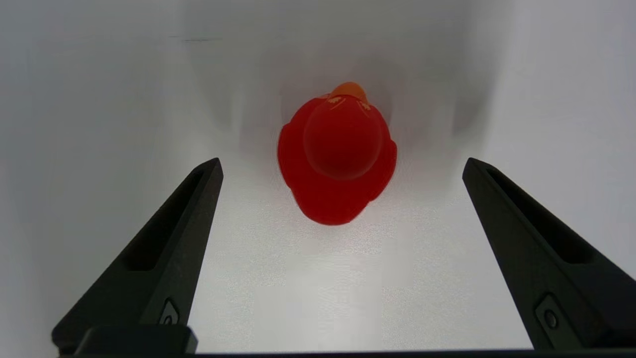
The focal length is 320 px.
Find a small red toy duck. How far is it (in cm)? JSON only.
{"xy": [336, 145], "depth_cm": 10.4}
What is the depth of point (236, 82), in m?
0.13
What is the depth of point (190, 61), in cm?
13.2
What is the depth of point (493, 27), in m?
0.13
